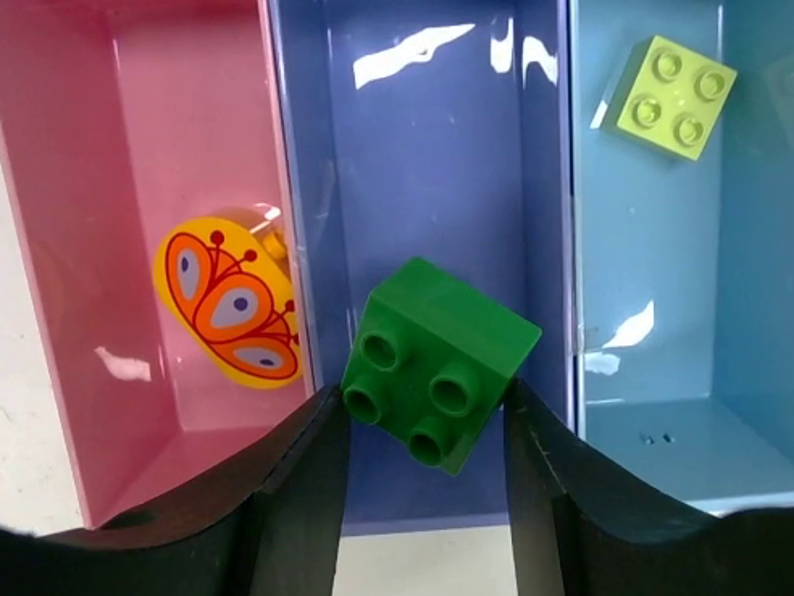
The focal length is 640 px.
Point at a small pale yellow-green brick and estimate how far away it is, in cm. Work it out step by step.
Position in the image: (670, 96)
Endpoints: (623, 77), (718, 118)
Size in pixels = √((718 - 623)² + (118 - 77)²) = 103 px
True size ≈ 3.5 cm
Depth = focal length · true size / size in pixels = 640 · 3.5 / 103 = 21.7 cm
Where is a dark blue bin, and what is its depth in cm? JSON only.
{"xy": [420, 31], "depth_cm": 22.3}
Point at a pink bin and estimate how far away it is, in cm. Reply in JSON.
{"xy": [121, 41], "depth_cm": 22.0}
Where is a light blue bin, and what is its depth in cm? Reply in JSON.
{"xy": [702, 257], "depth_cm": 24.7}
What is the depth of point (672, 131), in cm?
21.5
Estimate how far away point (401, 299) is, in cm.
12.6
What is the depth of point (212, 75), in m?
0.225
